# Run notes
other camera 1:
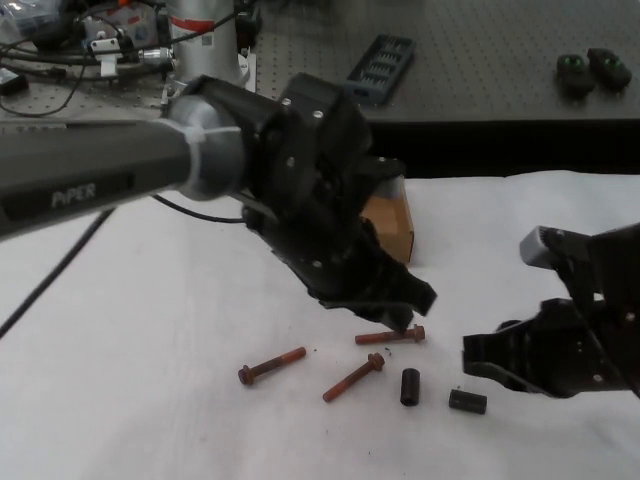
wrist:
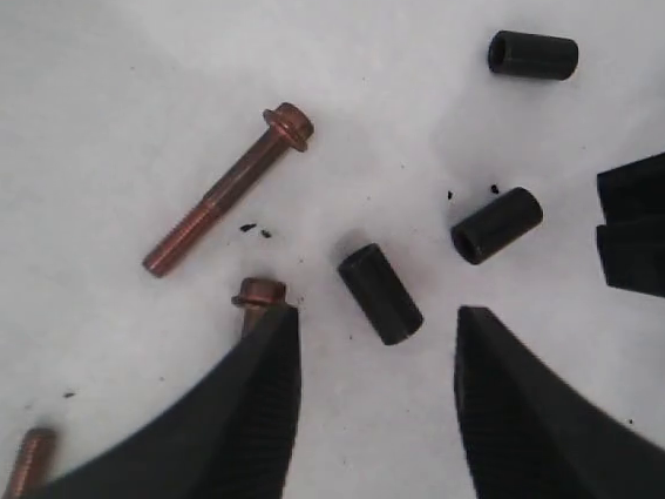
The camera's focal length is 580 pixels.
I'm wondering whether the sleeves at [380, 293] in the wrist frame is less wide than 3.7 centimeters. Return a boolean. true
